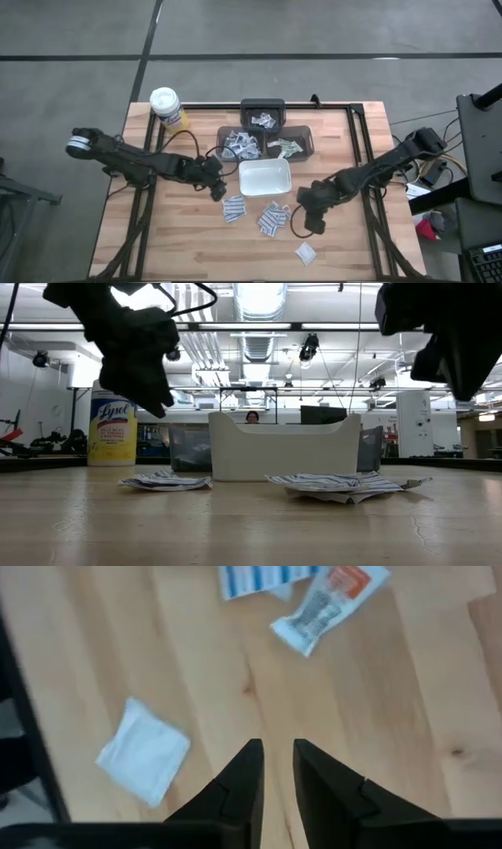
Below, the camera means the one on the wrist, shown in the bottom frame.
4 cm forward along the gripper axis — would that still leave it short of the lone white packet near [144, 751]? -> Yep.
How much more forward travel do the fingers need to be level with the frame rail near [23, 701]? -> 15 cm.
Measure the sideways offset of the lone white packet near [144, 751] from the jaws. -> 9 cm left.
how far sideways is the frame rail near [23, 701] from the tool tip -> 20 cm left.
